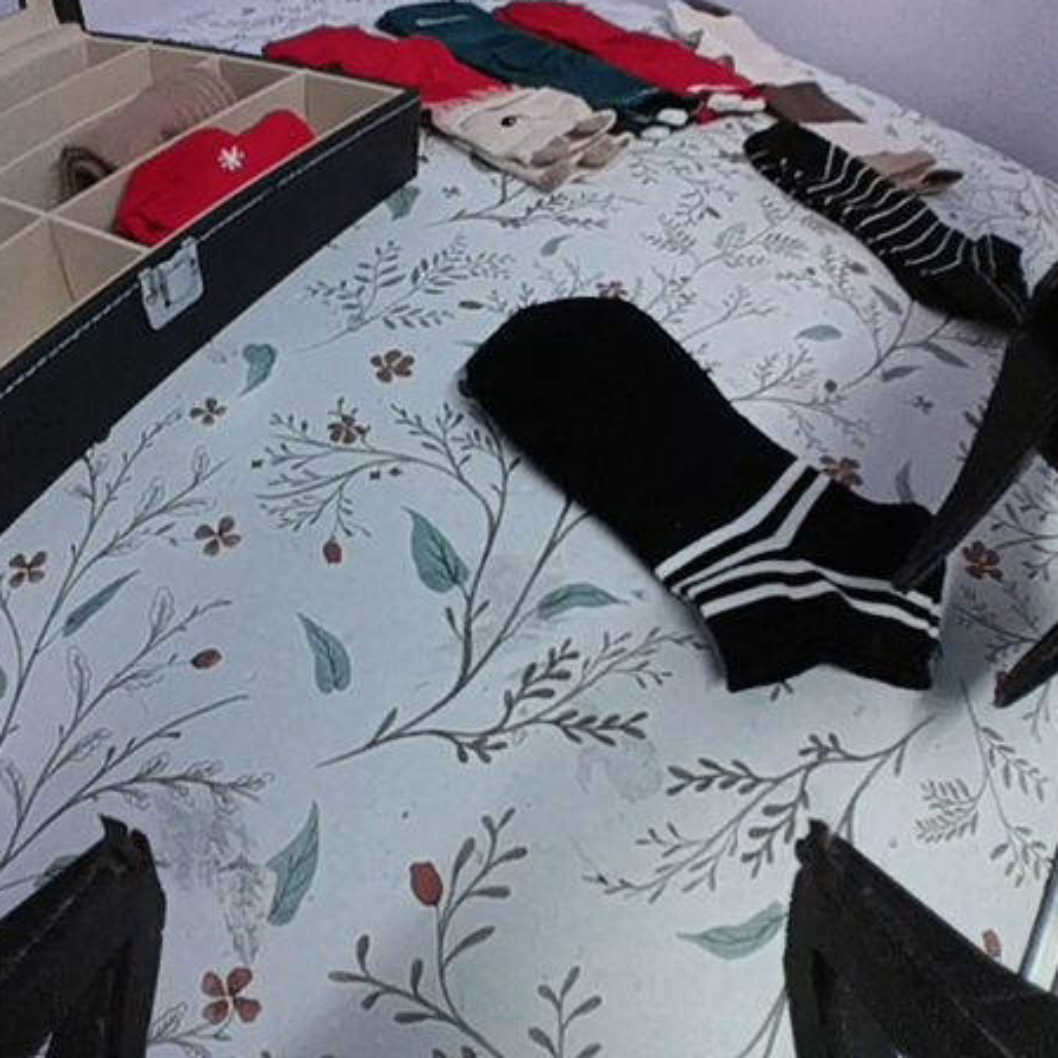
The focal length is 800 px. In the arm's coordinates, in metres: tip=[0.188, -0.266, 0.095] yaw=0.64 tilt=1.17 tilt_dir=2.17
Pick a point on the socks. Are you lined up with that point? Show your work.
Socks: pixel (689, 481)
Spot straight below the gripper: (439, 967)
Offset right in the image ≈ 0.077 m
Offset up in the image ≈ 0.144 m
Image right, in the arm's axes = (cos(yaw), sin(yaw)) = (cos(0.64), sin(0.64)) = (0.802, 0.597)
Image up, in the arm's axes = (-sin(yaw), cos(yaw)) = (-0.597, 0.802)
Move = offset right × image right + offset up × image up = 0.077 × (0.802, 0.597) + 0.144 × (-0.597, 0.802) = (-0.024, 0.161) m
Target = tip + move = (0.188, -0.266) + (-0.024, 0.161) = (0.164, -0.105) m
Distance to move = √((-0.024)² + 0.161²) = 0.163 m
Lined up (within 0.02 m)? 0.163 ≥ 0.02, so no
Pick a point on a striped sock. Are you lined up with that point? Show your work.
Striped sock: pixel (889, 210)
Spot straight below the gripper: (439, 967)
Offset right in the image ≈ 0.246 m
Offset up in the image ≈ 0.354 m
Image right, in the arm's axes = (cos(yaw), sin(yaw)) = (cos(0.64), sin(0.64)) = (0.802, 0.597)
Image up, in the arm's axes = (-sin(yaw), cos(yaw)) = (-0.597, 0.802)
Move = offset right × image right + offset up × image up = 0.246 × (0.802, 0.597) + 0.354 × (-0.597, 0.802) = (-0.014, 0.431) m
Target = tip + move = (0.188, -0.266) + (-0.014, 0.431) = (0.174, 0.165) m
Distance to move = √((-0.014)² + 0.431²) = 0.431 m
Lined up (within 0.02 m)? 0.431 ≥ 0.02, so no
